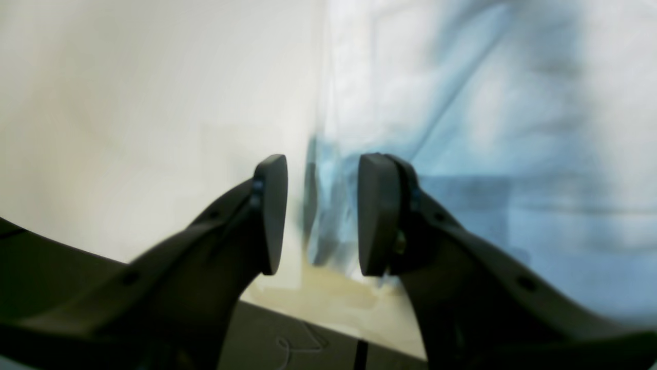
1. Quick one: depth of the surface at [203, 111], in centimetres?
Approximately 14.6 cm.
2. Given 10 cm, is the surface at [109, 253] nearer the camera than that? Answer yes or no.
No.
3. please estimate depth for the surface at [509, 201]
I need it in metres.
0.127 m or so.
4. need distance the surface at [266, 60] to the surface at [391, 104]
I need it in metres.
Just about 0.062 m.
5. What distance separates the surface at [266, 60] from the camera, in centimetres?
13.1 cm or so.
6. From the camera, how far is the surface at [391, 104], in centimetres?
Its depth is about 12.6 cm.
